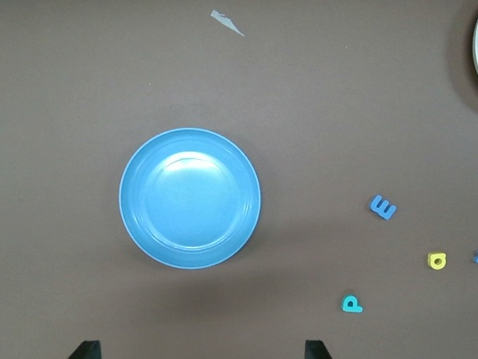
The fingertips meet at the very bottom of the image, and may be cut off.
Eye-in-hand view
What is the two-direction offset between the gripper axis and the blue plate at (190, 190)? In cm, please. You'd move 4.1 centimetres to the left and 7.1 centimetres up.
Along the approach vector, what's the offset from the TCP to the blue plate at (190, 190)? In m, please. Roughly 0.340 metres ahead of the tips.
